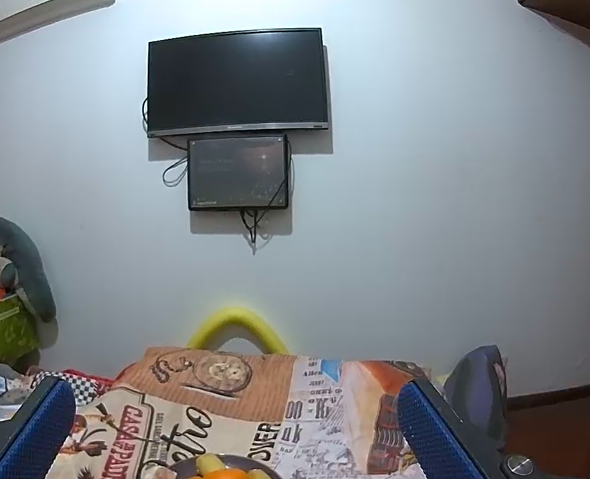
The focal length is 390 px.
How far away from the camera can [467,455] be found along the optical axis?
0.076m

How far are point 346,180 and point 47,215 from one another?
1355mm

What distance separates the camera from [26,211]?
5.042 ft

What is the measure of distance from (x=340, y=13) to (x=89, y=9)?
3.912 feet

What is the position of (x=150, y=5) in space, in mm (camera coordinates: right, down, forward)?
(-614, -1108, 1473)

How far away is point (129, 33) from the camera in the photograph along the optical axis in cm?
148.4

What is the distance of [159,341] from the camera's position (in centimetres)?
159.3

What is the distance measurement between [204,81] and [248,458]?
1.370 metres

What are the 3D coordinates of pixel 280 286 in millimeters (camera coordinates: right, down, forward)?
(-58, 192, 1577)

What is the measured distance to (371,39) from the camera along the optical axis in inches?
58.84

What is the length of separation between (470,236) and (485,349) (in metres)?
0.479

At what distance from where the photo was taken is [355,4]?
4.859 feet

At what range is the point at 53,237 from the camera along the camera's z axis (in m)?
1.549

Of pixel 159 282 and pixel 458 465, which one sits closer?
pixel 458 465

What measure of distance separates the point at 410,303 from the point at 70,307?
5.054ft

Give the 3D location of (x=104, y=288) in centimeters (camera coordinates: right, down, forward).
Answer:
(-84.8, 21.1, 157.2)

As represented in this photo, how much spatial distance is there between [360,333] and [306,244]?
17.46 inches

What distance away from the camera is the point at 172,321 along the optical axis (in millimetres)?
1587

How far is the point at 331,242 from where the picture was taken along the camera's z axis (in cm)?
156.3

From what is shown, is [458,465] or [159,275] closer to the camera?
[458,465]

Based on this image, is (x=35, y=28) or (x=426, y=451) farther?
(x=35, y=28)
